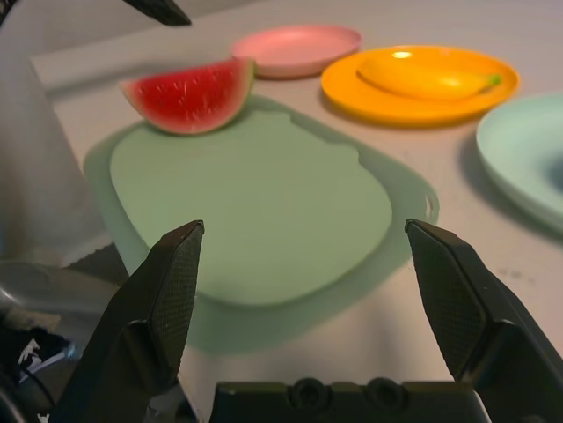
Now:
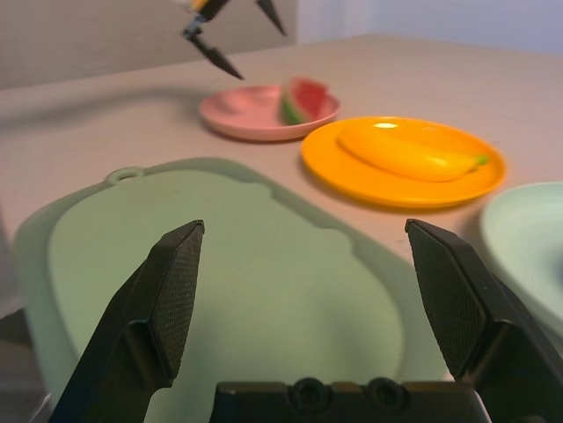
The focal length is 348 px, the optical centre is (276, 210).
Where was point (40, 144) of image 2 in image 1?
[89, 94]
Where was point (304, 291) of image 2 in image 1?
[322, 194]
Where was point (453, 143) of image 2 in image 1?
[471, 66]
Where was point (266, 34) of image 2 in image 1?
out of view
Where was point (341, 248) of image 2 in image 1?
[355, 161]
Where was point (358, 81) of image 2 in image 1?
[382, 15]
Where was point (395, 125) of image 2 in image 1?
[411, 54]
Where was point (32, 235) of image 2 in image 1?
[96, 163]
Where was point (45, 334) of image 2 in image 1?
[119, 228]
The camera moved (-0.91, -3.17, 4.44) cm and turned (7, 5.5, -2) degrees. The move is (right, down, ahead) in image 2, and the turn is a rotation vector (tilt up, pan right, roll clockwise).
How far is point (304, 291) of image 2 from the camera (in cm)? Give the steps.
In image 1: (322, 194)
Lens distortion: small
With the camera's turn undone = (322, 194) rotated by (-7, -5.5, 2) degrees = (288, 238)
Shift in y = 238 - 291 = -53 px
Pixels from centre = 238 - 210 = 28 px
Depth = (focal length * move down - pixels from centre * move ahead) / shift = (348 * (-3.17) - 28 * 4.44) / (-53) = (-1103.16 - 124.32) / (-53) = -1227.48 / (-53) = 23.2 cm
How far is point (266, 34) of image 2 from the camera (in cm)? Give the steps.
In image 1: out of view, so can't triangulate
Depth ~ 101.0 cm
